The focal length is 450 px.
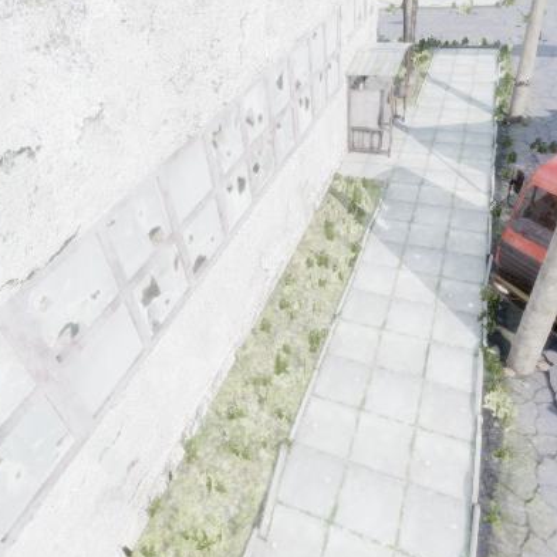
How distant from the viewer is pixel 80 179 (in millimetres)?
4954

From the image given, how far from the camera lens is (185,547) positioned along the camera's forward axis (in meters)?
7.81

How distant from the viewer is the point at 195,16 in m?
6.13

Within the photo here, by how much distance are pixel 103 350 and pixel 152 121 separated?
21.1ft

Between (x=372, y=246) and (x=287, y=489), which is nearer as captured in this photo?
(x=287, y=489)

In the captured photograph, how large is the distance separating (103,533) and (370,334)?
6.05m

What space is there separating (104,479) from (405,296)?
727cm

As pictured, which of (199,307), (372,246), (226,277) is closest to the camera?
(199,307)

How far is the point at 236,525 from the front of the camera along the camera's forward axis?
314 inches

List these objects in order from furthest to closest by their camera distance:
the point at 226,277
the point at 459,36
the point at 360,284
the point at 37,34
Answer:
the point at 459,36 > the point at 360,284 > the point at 226,277 > the point at 37,34

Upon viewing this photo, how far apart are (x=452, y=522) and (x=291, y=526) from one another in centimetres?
248

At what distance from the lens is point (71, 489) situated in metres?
6.13

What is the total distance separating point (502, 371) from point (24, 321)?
27.4 ft

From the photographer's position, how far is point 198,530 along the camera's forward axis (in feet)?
26.1

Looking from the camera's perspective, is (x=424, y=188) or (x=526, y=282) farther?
(x=424, y=188)

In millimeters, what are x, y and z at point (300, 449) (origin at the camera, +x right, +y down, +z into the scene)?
(387, 2972, 8702)

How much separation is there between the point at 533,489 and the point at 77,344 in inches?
288

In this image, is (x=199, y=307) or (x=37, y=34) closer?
(x=37, y=34)

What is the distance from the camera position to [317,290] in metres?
11.4

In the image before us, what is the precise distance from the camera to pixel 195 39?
20.5ft

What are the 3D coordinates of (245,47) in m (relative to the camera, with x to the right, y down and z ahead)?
(-0.60, -4.17, 7.65)

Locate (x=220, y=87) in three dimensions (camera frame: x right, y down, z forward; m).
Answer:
(-0.97, -3.22, 7.20)

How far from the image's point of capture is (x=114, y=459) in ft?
22.4
